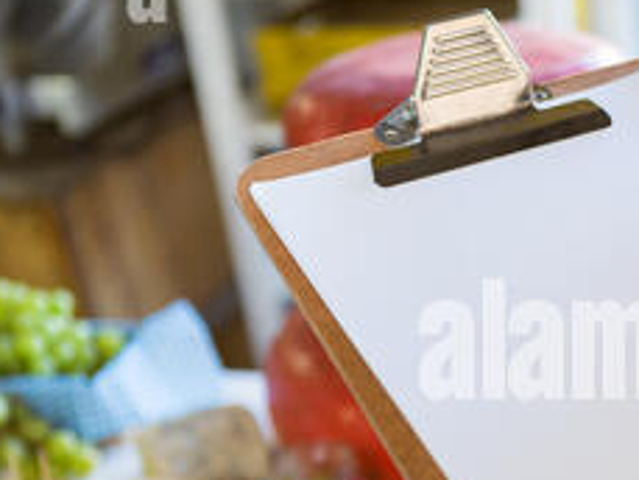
### What's the distance between the point at (626,453) and the metal clip located at (472,104)?
A. 20.7cm
B. 157.7cm
C. 40.8cm
D. 80.2cm
A

### Where along the depth axis is the point at (400,311), counting from the camera?
A. 285.8cm
B. 86.2cm
C. 157.0cm
B

### Which is nearest the camera out of the point at (339,445) and the metal clip located at (472,104)?
A. the metal clip located at (472,104)
B. the point at (339,445)
A

